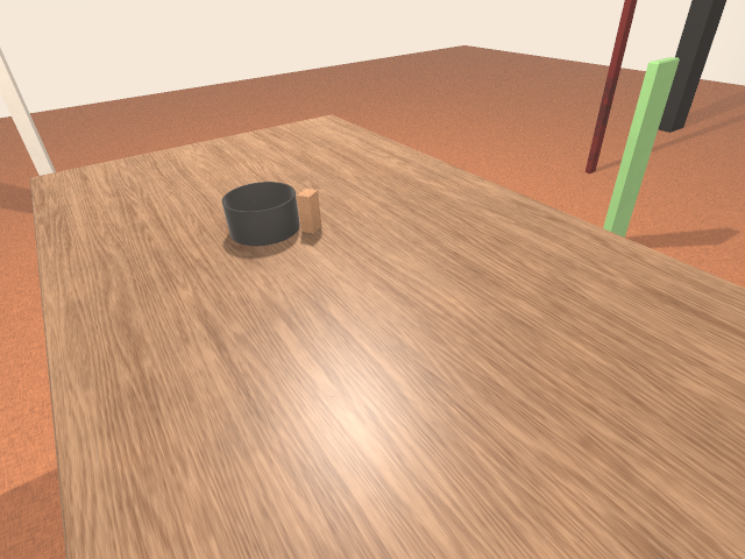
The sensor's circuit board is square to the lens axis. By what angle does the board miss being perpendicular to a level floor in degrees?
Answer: 34
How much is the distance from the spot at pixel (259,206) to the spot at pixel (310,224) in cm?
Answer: 10.8
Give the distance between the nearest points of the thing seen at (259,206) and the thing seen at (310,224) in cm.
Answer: 0.6
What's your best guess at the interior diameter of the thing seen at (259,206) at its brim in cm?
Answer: 9.6
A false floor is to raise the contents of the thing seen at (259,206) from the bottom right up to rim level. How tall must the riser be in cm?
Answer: 4.9
